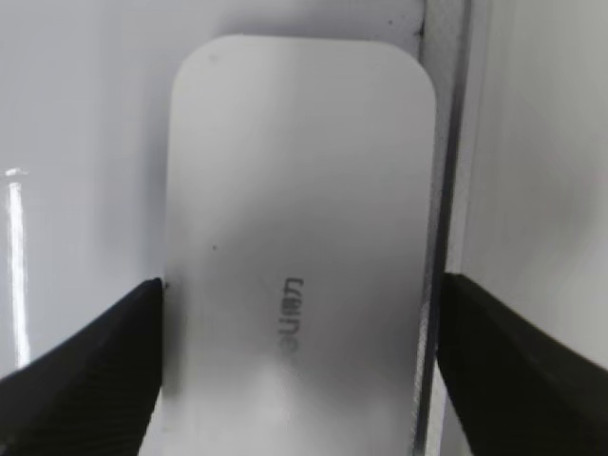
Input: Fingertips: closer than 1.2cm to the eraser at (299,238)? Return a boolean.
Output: false
